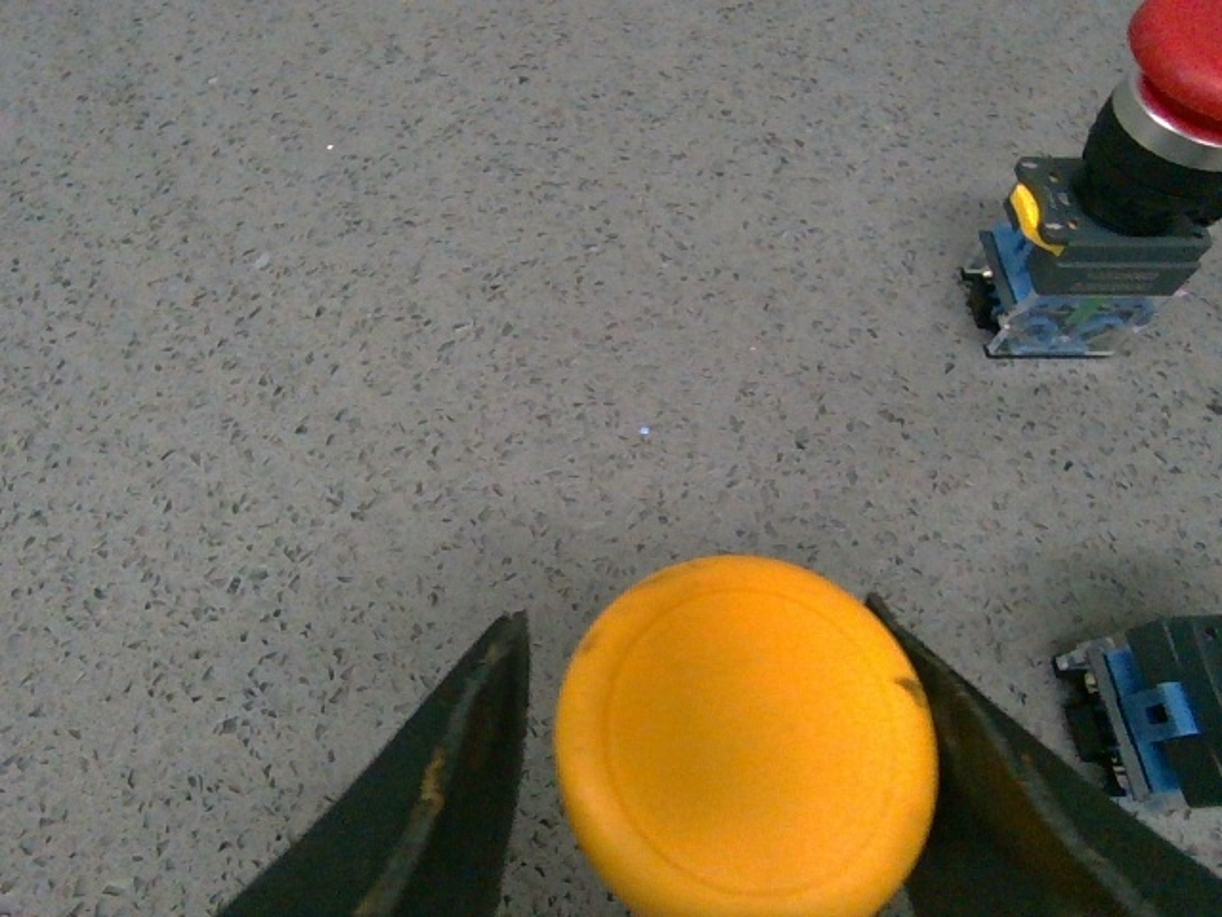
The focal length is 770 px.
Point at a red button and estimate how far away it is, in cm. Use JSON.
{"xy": [1173, 33], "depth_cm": 13.3}
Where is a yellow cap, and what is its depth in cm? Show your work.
Location: (749, 753)
Edge pixels: (556, 736), (932, 736)
Apparent size = 932 - 556 = 376 px
Actual size ~ 3.6 cm
Depth = focal length * actual size / apparent size = 770 * 3.6 / 376 = 7.4 cm
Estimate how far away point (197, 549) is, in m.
0.159
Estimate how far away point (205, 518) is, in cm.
16.2
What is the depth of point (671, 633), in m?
0.076
